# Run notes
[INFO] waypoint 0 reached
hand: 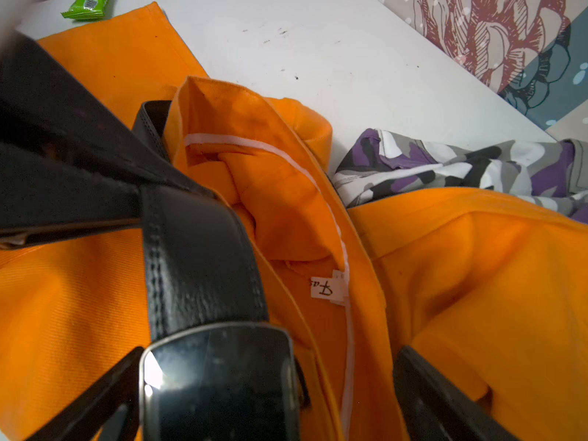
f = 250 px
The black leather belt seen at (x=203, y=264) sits 2.9 in from the camera.
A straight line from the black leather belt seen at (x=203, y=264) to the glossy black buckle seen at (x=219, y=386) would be 1.2 in long.
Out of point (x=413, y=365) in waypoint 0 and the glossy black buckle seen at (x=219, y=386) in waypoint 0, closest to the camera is the glossy black buckle seen at (x=219, y=386) in waypoint 0.
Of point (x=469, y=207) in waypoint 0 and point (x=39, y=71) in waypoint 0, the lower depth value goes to point (x=39, y=71) in waypoint 0.
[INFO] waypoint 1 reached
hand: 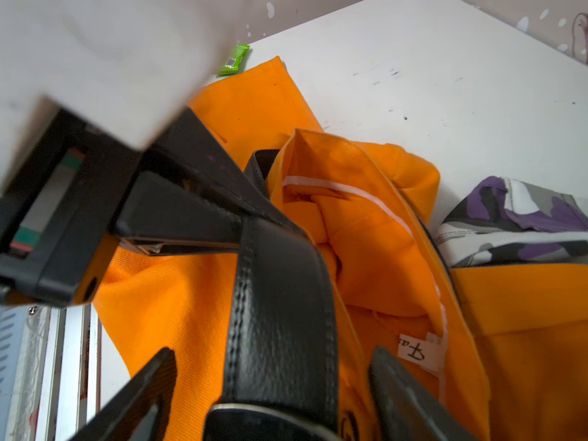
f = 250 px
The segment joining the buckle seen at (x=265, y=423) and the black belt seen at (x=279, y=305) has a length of 1.1 in.
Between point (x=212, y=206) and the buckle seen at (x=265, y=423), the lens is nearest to the buckle seen at (x=265, y=423).
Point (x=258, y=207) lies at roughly 4.2 in from the camera.
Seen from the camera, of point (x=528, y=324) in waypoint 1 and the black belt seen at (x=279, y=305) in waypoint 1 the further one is point (x=528, y=324) in waypoint 1.
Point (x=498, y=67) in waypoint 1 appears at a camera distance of 15.8 in.
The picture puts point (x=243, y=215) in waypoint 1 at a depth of 4.1 in.
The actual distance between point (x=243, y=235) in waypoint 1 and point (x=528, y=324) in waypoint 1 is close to 7.4 in.
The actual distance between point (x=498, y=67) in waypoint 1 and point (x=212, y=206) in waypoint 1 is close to 19.8 in.
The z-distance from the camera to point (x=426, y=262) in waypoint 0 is 7.8 in.
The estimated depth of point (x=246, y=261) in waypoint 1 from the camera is 3.3 in.
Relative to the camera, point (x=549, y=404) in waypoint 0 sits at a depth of 6.3 in.
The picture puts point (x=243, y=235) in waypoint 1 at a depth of 3.7 in.
